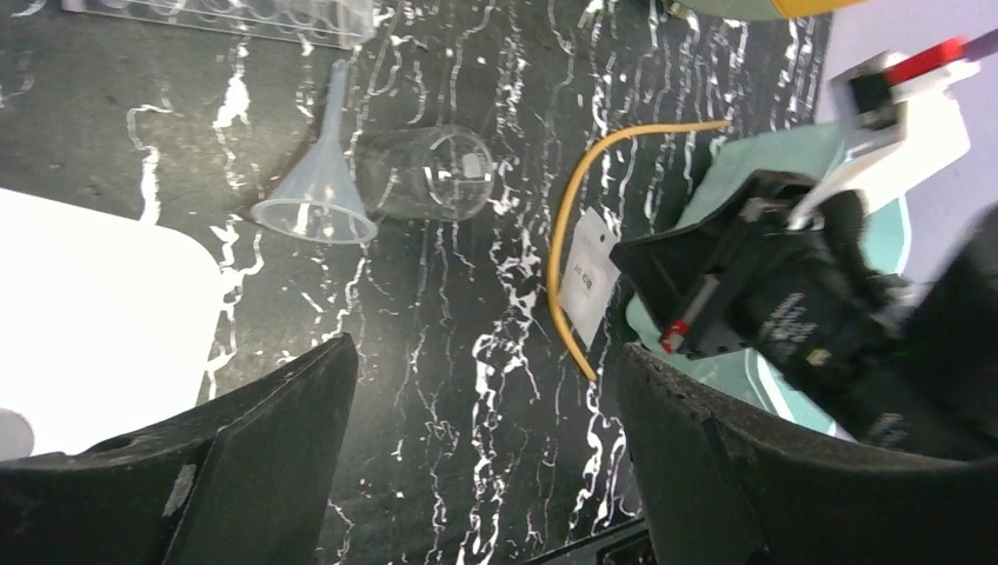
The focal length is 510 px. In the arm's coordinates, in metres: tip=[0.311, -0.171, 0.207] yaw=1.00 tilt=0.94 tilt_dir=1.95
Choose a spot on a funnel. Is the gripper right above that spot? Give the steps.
Funnel: at (310, 185)
Going straight down, the gripper lands at: (282, 276)
Offset right in the picture ≈ 0.007 m
Offset up in the picture ≈ 0.051 m
Picture right, in the arm's axes = (cos(yaw), sin(yaw)) = (cos(1.00), sin(1.00)) = (0.540, 0.841)
Picture up, in the arm's axes = (-sin(yaw), cos(yaw)) = (-0.841, 0.540)
Move = offset right · picture right + offset up · picture up = 0.007 · (0.540, 0.841) + 0.051 · (-0.841, 0.540) = (-0.039, 0.033) m
New position = tip + move = (0.311, -0.171) + (-0.039, 0.033) = (0.272, -0.138) m
Length of the move = √((-0.039)² + 0.033²) = 0.051 m
Lined up (within 0.02 m)? 0.051 ≥ 0.02, so no
